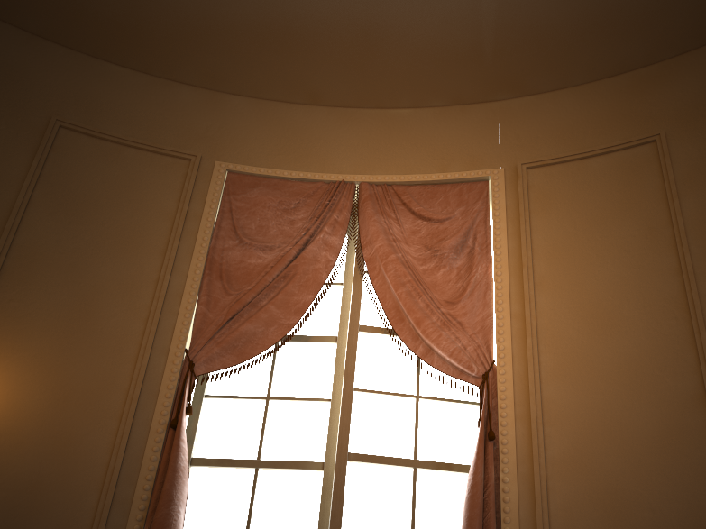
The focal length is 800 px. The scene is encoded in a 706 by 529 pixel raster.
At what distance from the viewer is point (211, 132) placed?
4157 millimetres

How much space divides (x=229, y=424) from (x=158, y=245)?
0.87 meters

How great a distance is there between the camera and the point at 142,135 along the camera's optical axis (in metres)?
4.05

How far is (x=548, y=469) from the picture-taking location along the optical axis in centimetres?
292

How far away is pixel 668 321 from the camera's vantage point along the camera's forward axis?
10.1ft

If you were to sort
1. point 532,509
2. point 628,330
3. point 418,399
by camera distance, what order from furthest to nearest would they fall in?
point 418,399
point 628,330
point 532,509

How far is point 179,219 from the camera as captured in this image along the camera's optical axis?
3778 mm

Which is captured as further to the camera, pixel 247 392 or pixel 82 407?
pixel 247 392

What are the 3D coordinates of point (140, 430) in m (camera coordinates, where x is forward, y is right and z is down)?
(3.16, -0.83, 0.65)

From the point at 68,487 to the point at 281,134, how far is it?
2.05 meters

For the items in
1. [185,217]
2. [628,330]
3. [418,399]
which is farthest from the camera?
[185,217]

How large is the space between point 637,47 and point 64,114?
278cm

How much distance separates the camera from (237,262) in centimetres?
367

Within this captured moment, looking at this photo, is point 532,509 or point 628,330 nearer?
point 532,509

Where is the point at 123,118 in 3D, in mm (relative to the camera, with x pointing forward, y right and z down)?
(4076, -1125, -717)

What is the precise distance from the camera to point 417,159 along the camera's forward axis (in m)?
4.07

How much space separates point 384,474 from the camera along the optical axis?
3.20 metres

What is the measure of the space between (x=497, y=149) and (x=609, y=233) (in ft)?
2.65

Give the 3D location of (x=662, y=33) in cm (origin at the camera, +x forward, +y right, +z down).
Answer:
(380, 148, -111)

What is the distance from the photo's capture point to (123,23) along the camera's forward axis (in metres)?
4.06

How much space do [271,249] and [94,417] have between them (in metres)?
1.07

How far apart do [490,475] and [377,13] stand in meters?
2.22

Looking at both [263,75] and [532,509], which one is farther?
[263,75]
